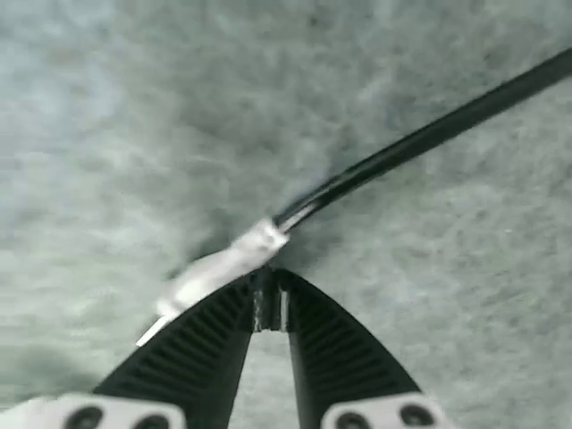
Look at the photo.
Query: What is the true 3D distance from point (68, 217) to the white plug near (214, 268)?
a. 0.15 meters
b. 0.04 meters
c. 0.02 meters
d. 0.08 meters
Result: b.
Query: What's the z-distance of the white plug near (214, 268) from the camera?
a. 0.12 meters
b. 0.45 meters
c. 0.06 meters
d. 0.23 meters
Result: a.
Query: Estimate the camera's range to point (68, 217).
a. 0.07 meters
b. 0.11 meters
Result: b.
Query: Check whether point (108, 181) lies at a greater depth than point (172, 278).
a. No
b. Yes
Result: a.
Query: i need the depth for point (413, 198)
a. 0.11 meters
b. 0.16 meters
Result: a.
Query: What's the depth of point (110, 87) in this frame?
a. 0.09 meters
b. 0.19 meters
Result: a.
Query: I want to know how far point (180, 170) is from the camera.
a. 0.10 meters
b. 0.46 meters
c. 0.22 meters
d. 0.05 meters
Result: a.
